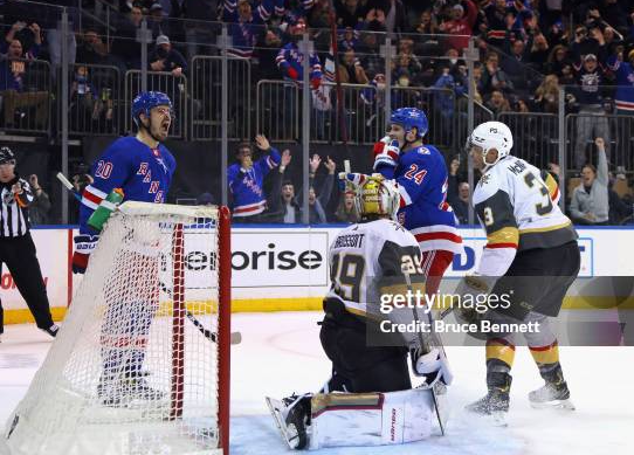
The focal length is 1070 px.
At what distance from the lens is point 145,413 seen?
4.05 metres

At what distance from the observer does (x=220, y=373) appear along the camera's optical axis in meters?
3.89

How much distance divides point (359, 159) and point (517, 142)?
155 centimetres

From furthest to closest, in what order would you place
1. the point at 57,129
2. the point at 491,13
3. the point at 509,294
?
1. the point at 491,13
2. the point at 57,129
3. the point at 509,294

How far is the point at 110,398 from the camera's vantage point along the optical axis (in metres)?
4.12

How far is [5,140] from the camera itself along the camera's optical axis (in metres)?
8.29

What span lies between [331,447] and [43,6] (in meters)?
5.65

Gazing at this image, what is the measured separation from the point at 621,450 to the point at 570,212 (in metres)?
6.15

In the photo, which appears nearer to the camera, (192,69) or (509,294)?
(509,294)

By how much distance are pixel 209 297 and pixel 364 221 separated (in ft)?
2.42

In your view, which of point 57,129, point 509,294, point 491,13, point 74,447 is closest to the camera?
point 74,447

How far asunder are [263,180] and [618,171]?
133 inches

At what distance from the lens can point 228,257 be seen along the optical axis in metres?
3.95

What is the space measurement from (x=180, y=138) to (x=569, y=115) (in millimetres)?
3616

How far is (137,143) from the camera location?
5046mm

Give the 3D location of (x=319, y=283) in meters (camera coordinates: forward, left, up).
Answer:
(9.55, -0.03, -0.50)

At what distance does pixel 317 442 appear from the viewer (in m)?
4.09

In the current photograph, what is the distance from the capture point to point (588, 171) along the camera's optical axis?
10.0 m

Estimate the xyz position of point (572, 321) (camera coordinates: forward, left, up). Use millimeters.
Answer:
(9119, -2166, -793)

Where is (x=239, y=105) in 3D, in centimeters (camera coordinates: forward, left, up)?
(918, 67, 104)

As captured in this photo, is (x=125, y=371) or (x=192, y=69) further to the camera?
(x=192, y=69)

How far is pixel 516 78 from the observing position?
10.5 m
